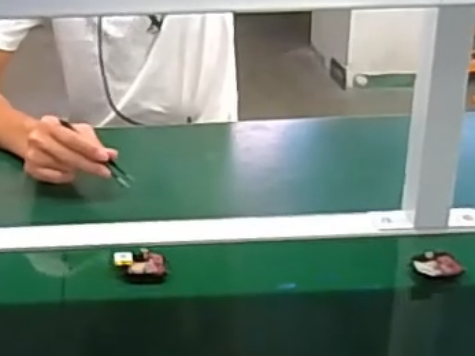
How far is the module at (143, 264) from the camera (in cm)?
79.8
